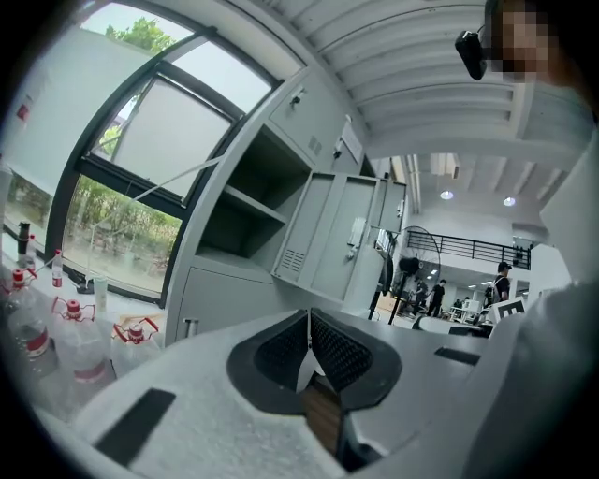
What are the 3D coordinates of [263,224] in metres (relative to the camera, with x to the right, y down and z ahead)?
(-0.190, -0.071, 0.640)

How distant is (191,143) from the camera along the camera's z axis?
717mm

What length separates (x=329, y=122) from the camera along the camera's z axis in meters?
0.54

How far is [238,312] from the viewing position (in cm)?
39.1

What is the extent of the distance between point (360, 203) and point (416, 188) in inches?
245.97

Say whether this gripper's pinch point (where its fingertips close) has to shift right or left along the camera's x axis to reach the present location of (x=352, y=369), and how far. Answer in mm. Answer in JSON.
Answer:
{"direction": "right", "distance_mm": 18}

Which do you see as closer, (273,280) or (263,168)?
(273,280)

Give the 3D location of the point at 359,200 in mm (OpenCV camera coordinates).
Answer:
(182, -130, 440)

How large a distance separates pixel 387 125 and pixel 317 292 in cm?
211.8

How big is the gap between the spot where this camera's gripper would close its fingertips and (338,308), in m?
0.86

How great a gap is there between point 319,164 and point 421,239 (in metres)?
6.86

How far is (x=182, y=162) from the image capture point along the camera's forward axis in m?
0.71

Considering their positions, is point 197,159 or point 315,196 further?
point 197,159

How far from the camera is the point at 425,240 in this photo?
5004 millimetres

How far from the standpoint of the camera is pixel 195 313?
0.983 feet

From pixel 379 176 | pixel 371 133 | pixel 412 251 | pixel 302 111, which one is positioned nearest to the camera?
pixel 302 111

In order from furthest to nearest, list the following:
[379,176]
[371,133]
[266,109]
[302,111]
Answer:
[379,176], [371,133], [302,111], [266,109]

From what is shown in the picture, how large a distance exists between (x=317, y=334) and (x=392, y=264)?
3132 mm

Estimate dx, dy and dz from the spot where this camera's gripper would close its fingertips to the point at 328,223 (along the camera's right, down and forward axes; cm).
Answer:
(6.7, -10.8, 33.4)

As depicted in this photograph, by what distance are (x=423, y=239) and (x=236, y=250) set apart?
23.217 ft

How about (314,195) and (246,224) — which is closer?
(314,195)

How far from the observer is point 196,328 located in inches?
11.84

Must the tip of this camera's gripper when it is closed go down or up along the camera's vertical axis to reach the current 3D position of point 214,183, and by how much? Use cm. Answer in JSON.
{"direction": "up", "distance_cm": 19.1}

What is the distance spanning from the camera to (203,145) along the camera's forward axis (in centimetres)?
77.6

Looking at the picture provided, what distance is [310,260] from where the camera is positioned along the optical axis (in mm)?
432

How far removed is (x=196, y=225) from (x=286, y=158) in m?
0.38

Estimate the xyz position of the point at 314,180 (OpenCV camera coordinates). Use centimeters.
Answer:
(4.0, -23.1, 51.9)
